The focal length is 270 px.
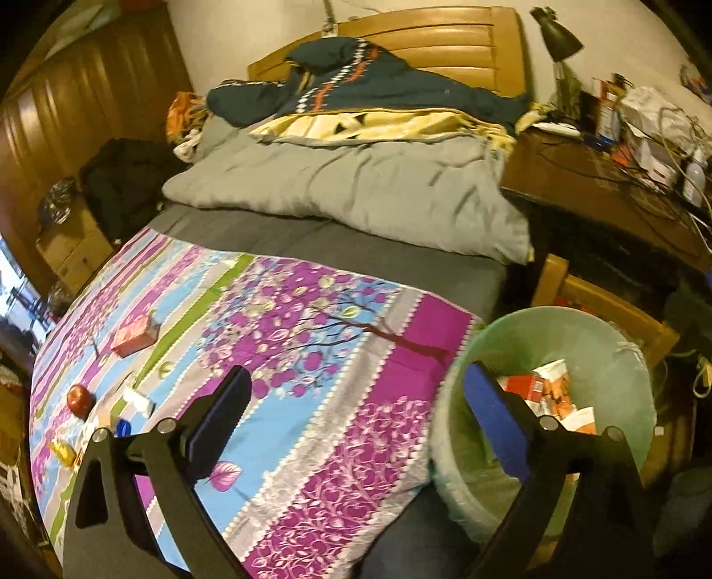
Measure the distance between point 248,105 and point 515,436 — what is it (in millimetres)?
1421

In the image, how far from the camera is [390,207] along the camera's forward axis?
1.488ft

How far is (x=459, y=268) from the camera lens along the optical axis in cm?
40.4

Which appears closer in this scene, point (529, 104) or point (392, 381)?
point (392, 381)

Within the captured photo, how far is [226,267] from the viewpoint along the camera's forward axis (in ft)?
1.810

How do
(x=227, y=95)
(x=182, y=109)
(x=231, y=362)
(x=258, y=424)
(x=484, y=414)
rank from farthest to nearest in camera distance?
(x=182, y=109)
(x=227, y=95)
(x=231, y=362)
(x=258, y=424)
(x=484, y=414)

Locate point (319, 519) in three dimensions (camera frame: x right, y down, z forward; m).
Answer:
(-0.039, 0.224, 0.201)

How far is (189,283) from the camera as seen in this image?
21.61 inches

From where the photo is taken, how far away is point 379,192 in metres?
0.463

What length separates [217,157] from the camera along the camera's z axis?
2.906ft

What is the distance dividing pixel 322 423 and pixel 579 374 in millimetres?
332

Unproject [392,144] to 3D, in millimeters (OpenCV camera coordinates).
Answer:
(82, -362, 589)

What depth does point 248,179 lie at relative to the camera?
0.674m

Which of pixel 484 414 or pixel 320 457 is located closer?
pixel 484 414

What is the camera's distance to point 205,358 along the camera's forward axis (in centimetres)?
38.0

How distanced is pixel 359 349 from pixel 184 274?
520mm

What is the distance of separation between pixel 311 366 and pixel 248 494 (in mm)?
181

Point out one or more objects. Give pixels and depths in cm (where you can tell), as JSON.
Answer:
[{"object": "patterned bedspread", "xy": [311, 401], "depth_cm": 29.8}, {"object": "yellow wrapper", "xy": [62, 450]}, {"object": "red box", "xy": [133, 340], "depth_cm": 41.6}, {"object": "white wad", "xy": [140, 401], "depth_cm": 31.2}, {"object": "red apple", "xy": [79, 398]}, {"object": "blue cap", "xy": [122, 428]}]
